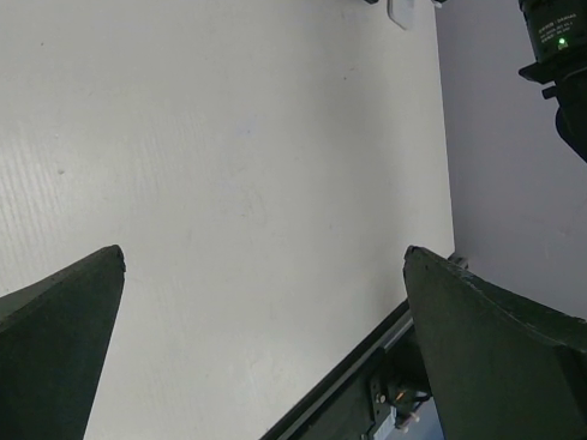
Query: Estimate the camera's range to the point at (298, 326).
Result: 51.6 centimetres
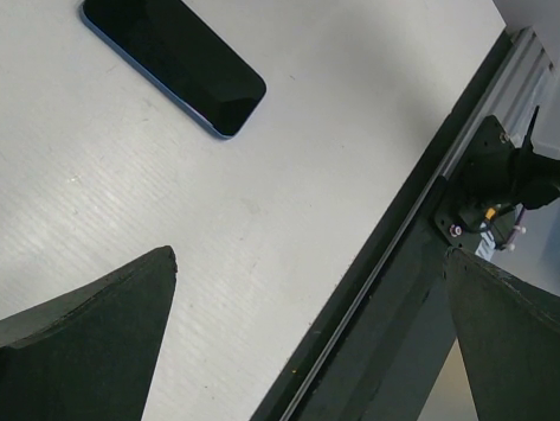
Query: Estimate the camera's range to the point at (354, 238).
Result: 46.1 centimetres
